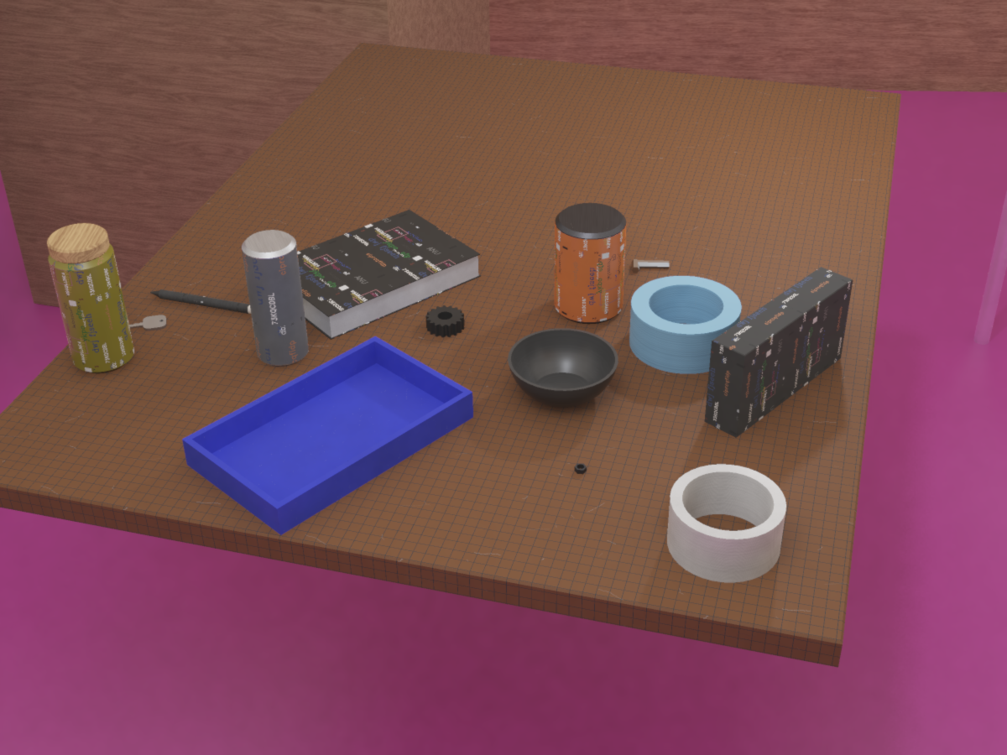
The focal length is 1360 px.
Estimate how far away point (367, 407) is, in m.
1.322
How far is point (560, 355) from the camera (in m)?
1.366
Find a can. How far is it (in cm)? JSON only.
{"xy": [275, 297], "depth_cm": 133.4}
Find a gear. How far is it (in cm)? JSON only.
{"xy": [445, 321], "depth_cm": 142.4}
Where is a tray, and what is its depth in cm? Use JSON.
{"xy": [327, 433], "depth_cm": 128.9}
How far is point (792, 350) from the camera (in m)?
1.291
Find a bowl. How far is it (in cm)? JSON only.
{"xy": [562, 366], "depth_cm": 136.4}
